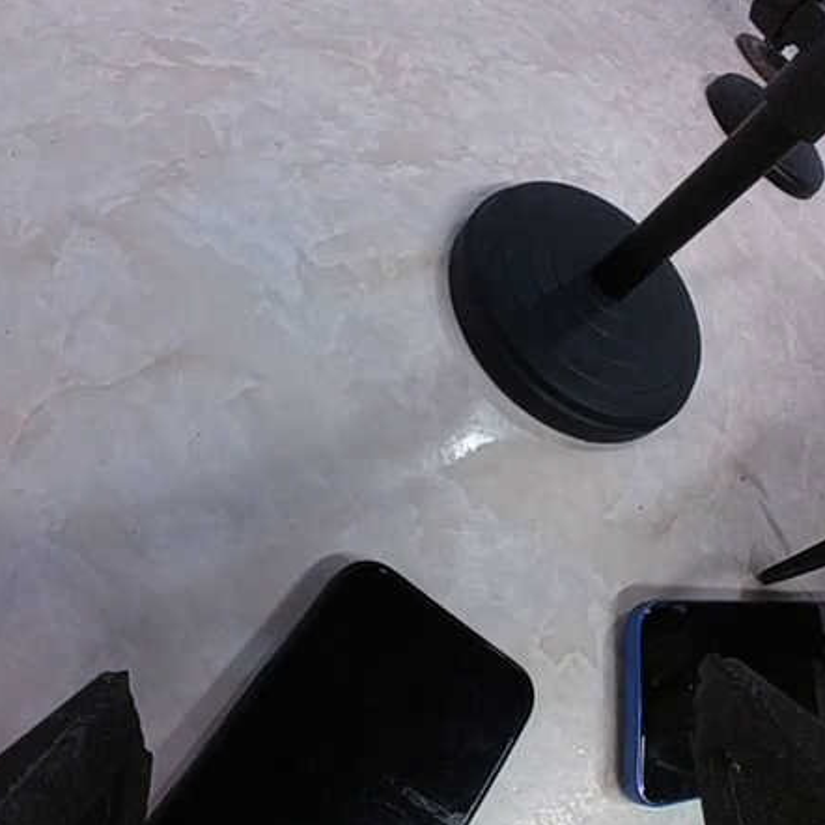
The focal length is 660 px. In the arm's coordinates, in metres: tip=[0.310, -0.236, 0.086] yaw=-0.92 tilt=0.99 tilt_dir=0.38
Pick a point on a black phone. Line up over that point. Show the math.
Black phone: at (381, 721)
Going straight down, the gripper lands at: (311, 708)
Gap right in the image ≈ 0.019 m
Gap up in the image ≈ -0.003 m
Image right, in the arm's axes = (cos(yaw), sin(yaw)) = (cos(-0.92), sin(-0.92)) = (0.606, -0.796)
Image up, in the arm's axes = (-sin(yaw), cos(yaw)) = (0.796, 0.606)
Move = gap right · image right + gap up · image up = 0.019 · (0.606, -0.796) + (-0.003) · (0.796, 0.606) = (0.009, -0.017) m
Target = tip + move = (0.310, -0.236) + (0.009, -0.017) = (0.319, -0.253) m
Distance to move = √(0.009² + (-0.017)²) = 0.019 m
Lined up before the move (within 0.02 m)? 0.019 < 0.02, so yes
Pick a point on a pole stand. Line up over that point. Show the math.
Pole stand: at (601, 366)
Going straight down, the gripper lands at: (311, 708)
Gap right in the image ≈ 0.096 m
Gap up in the image ≈ 0.111 m
Image right, in the arm's axes = (cos(yaw), sin(yaw)) = (cos(-0.92), sin(-0.92)) = (0.606, -0.796)
Image up, in the arm's axes = (-sin(yaw), cos(yaw)) = (0.796, 0.606)
Move = gap right · image right + gap up · image up = 0.096 · (0.606, -0.796) + 0.111 · (0.796, 0.606) = (0.147, -0.009) m
Target = tip + move = (0.310, -0.236) + (0.147, -0.009) = (0.457, -0.245) m
Distance to move = √(0.147² + (-0.009)²) = 0.147 m
Lined up before the move (within 0.02 m)? 0.147 ≥ 0.02, so no
